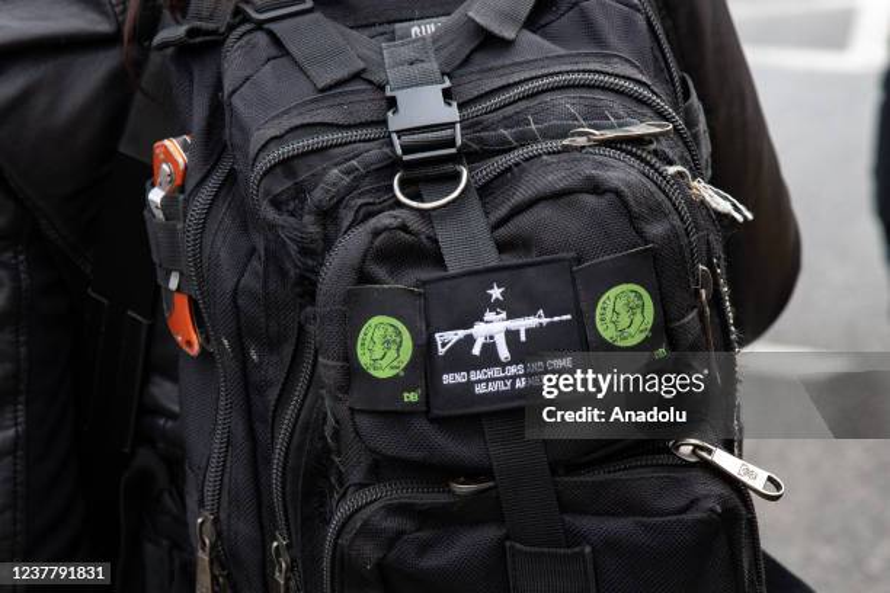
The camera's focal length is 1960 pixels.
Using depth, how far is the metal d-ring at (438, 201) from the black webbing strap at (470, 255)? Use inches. Straight-line distance, the metal d-ring at (438, 201) to the black webbing strap at (470, 255): 1.2 inches.
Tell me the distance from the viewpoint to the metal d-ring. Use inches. From the look of it, the metal d-ring is 36.2 inches from the camera.
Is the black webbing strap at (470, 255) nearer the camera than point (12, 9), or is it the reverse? For the black webbing strap at (470, 255) versus point (12, 9), closer to the camera is the black webbing strap at (470, 255).
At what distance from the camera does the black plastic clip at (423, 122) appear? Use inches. The black plastic clip at (423, 122) appears at a camera distance of 36.8 inches.
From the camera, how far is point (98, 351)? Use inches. The camera sees point (98, 351) at a depth of 43.6 inches.
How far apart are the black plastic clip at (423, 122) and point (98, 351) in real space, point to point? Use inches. The black plastic clip at (423, 122) and point (98, 351) sit about 11.0 inches from each other.
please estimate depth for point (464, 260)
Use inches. The camera sees point (464, 260) at a depth of 35.9 inches.
